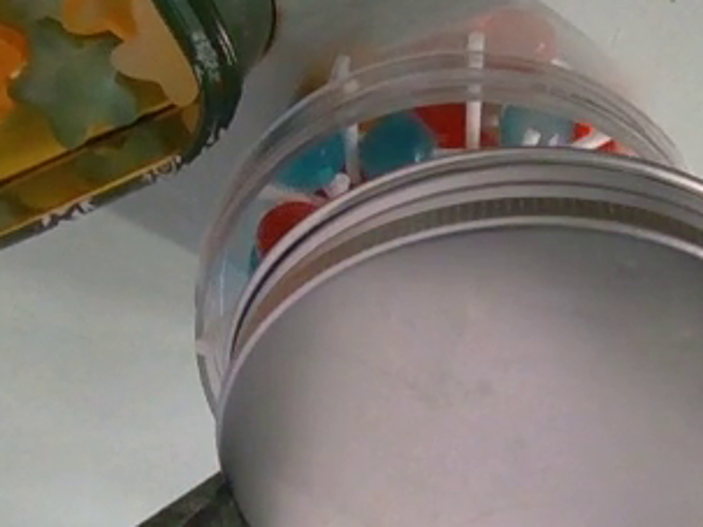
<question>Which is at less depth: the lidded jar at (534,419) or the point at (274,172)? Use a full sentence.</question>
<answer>Of the lidded jar at (534,419) and the point at (274,172), the lower depth value goes to the lidded jar at (534,419).</answer>
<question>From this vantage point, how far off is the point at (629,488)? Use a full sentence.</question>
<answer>The point at (629,488) has a depth from the camera of 0.119 metres.</answer>
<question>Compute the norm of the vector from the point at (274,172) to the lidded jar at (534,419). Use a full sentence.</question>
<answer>Going straight from the point at (274,172) to the lidded jar at (534,419) covers 0.082 metres.</answer>
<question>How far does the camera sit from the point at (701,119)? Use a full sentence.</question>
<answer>The distance between the lens and the point at (701,119) is 0.194 metres.</answer>
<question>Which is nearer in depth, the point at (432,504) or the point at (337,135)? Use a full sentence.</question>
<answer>Between the point at (432,504) and the point at (337,135), the one that comes first in depth is the point at (432,504).</answer>
